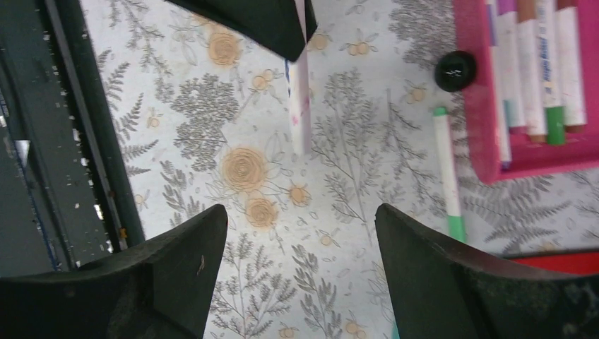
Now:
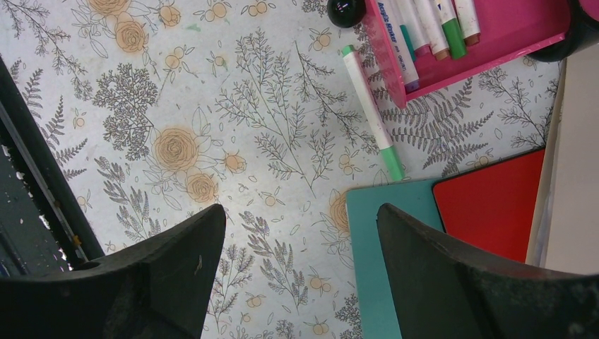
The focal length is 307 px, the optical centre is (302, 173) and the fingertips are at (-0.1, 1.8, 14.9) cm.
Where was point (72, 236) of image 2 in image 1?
[119, 228]
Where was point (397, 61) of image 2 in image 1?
[494, 136]
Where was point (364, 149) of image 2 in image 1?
[432, 210]
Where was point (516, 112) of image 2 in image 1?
[594, 207]
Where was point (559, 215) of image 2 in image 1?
out of view
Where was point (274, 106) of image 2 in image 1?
[352, 149]
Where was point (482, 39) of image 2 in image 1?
[583, 130]
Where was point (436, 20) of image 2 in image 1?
[541, 103]
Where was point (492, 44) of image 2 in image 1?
[593, 138]
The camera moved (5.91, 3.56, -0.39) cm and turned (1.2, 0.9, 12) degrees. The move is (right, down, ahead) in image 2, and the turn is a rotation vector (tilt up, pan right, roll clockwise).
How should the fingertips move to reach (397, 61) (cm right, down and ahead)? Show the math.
In image 1: (494, 136)
Lens distortion: small
Corrected for the turn = (494, 136) rotated by (-1.2, -0.9, -12) degrees = (476, 105)
Shift in x = 476 - 397 = 79 px
Pixels from centre = 476 - 302 = 174 px
Depth = (focal length · move right - pixels from centre · move ahead) / shift = (307 · 5.91 - 174 · (-0.39)) / 79 = (1814.37 - (-67.86)) / 79 = 1882.23 / 79 = 23.8 cm
Right of the camera = (x - centre x) · depth / focal length = (397 - 302) · 23.8 / 307 = 7.4 cm
Down from the camera = (y - centre y) · depth / focal length = (61 - 173) · 23.8 / 307 = -8.7 cm
From the fingertips = (right, down, depth) - fingertips = (7.4, -8.7, 23.8) - (-0.1, 1.8, 14.9) = (7.5, -10.5, 8.9) cm
Would the fingertips close on that exact spot? no
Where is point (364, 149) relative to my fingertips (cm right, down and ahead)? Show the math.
In image 1: (432, 210)
Lens distortion: small
Corrected for the turn = (432, 210) rotated by (-1.2, -0.9, -12) degrees = (432, 189)
Shift in x = 432 - 364 = 68 px
Pixels from centre = 432 - 302 = 130 px
Depth = (focal length · move right - pixels from centre · move ahead) / shift = (307 · 5.91 - 130 · (-0.39)) / 68 = (1814.37 - (-50.7)) / 68 = 1865.07 / 68 = 27.4 cm
Right of the camera = (x - centre x) · depth / focal length = (364 - 302) · 27.4 / 307 = 5.5 cm
Down from the camera = (y - centre y) · depth / focal length = (149 - 173) · 27.4 / 307 = -2.1 cm
From the fingertips = (right, down, depth) - fingertips = (5.5, -2.1, 27.4) - (-0.1, 1.8, 14.9) = (5.6, -3.9, 12.5) cm
Would the fingertips close on that exact spot? no
